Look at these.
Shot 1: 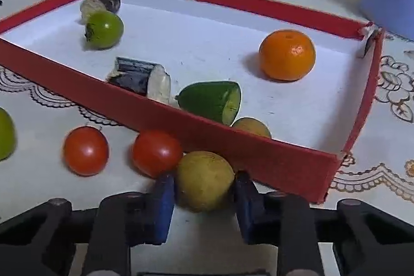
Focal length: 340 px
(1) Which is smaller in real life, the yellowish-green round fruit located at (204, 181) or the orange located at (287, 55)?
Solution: the yellowish-green round fruit
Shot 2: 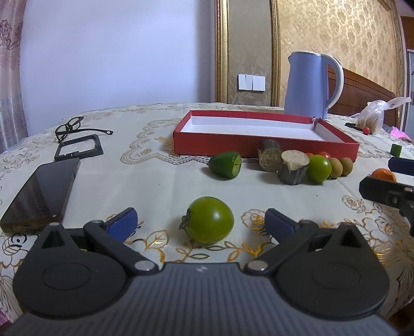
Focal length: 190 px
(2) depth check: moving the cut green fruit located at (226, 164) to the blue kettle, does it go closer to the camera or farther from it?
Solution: farther
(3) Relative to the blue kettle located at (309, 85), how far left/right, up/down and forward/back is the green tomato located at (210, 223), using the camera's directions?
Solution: left: 31.8 centimeters, then down: 27.3 centimeters, then back: 35.9 centimeters
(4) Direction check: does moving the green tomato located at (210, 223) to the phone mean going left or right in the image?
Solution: left
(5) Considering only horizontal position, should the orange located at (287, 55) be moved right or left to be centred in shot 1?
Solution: left
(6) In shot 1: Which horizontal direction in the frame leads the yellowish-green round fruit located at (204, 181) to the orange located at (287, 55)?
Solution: right
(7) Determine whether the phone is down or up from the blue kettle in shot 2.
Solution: down
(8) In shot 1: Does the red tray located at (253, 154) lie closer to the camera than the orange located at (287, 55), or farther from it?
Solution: closer
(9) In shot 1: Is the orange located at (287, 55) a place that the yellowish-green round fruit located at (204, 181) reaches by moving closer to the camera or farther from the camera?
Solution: farther
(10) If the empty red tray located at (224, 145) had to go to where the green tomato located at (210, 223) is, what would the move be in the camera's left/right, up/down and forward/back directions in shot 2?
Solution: left: 2.6 centimeters, then down: 6.5 centimeters, then back: 14.4 centimeters
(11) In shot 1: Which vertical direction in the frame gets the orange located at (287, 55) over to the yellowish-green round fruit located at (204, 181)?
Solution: down
